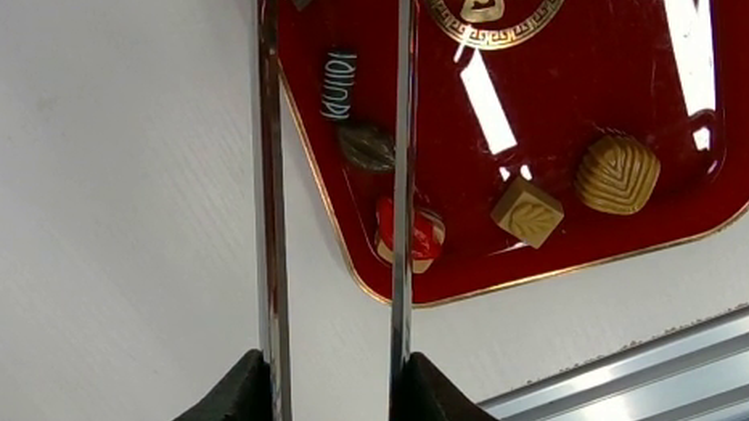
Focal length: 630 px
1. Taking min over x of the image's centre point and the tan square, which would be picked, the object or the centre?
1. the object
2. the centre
2
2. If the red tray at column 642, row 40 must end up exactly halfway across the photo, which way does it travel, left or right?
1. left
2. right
1
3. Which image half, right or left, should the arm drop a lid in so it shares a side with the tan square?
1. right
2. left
1
